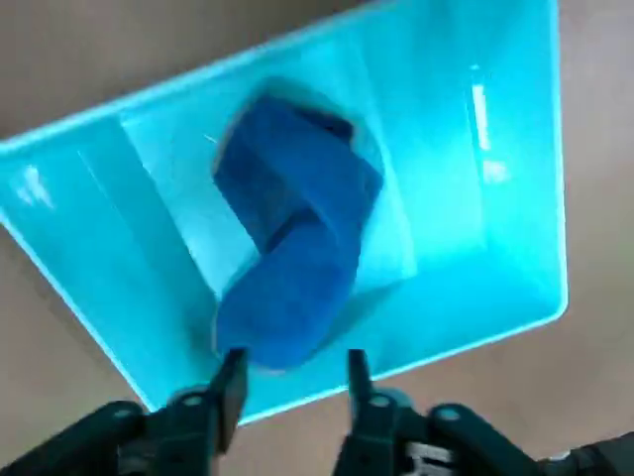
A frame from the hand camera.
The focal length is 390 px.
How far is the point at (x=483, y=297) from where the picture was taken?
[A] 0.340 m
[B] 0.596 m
A
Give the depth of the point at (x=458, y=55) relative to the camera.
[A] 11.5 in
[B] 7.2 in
A
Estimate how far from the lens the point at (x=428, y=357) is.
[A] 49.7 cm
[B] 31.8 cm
B
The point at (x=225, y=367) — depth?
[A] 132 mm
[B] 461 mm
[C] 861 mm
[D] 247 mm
A
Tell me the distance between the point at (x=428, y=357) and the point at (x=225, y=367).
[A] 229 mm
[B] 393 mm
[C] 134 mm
A
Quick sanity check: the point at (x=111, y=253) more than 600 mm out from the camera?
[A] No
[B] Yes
A
